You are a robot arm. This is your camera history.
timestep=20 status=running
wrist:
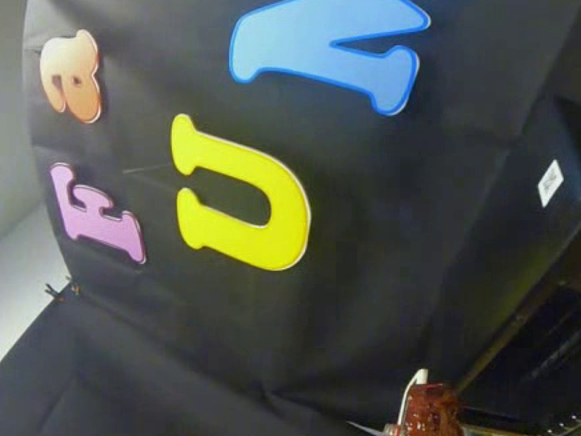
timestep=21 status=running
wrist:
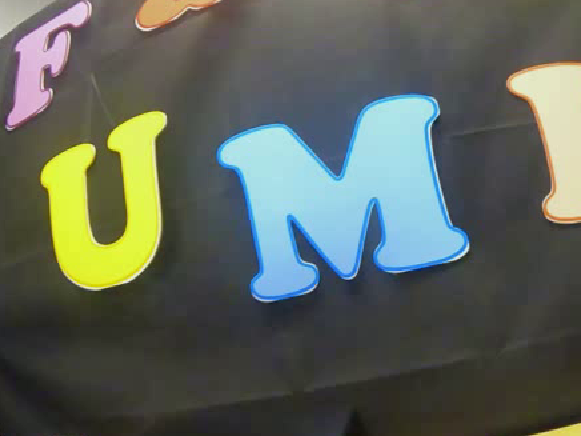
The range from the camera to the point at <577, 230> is 53.9 centimeters.
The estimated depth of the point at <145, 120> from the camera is 71.6 centimeters.
